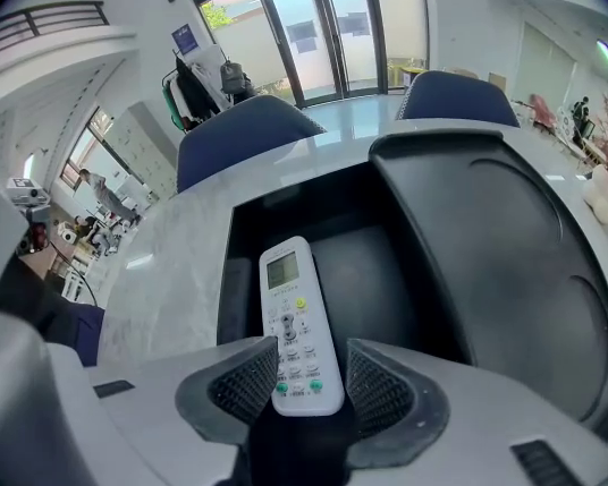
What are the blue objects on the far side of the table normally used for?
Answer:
Sitting on
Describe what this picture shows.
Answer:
A gripper is positioned over a white remote control lying in an open black container on a light-coloured table, with blue chairs and a bright room behind it.
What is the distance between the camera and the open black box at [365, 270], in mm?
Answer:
142 mm
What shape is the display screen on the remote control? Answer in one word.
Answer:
Rectangular
